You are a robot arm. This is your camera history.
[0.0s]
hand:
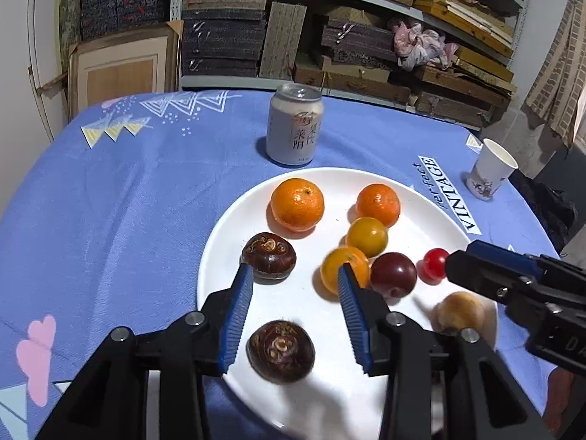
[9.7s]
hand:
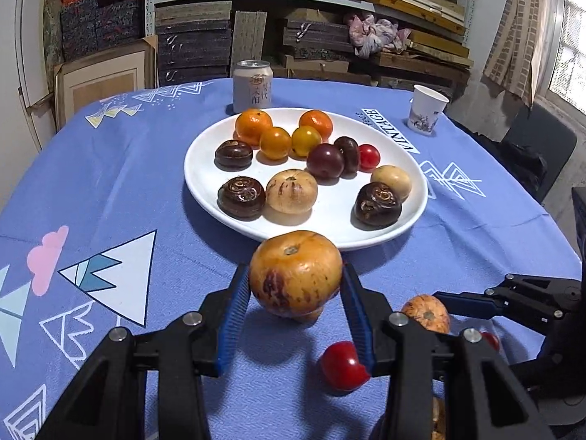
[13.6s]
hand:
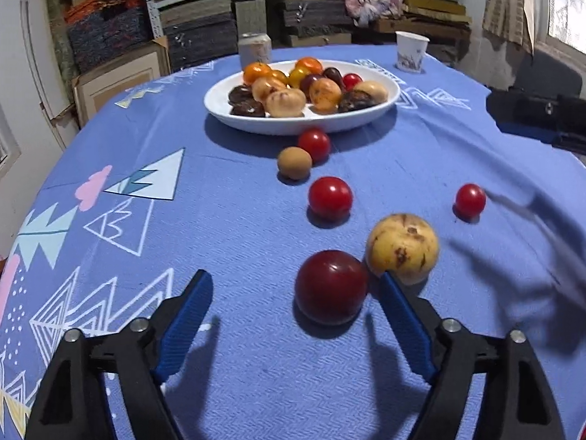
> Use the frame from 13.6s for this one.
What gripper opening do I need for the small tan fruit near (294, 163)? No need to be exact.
3cm
